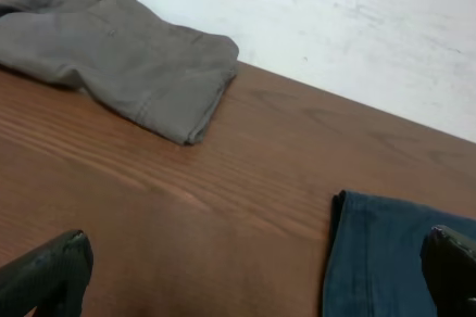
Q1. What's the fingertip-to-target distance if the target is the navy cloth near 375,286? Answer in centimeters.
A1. It's 24.8 centimeters.

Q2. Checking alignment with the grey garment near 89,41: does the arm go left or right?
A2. The answer is left.

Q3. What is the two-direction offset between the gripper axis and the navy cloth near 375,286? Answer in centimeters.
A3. The gripper should go 10.0 centimeters right and 18.2 centimeters down.

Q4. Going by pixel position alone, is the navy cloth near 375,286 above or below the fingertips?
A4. In the camera image, the navy cloth near 375,286 is below the fingertips.

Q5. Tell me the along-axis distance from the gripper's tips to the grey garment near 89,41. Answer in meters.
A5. 0.355 meters more.

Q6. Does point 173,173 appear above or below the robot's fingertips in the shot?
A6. In the shot, point 173,173 is above the robot's fingertips.

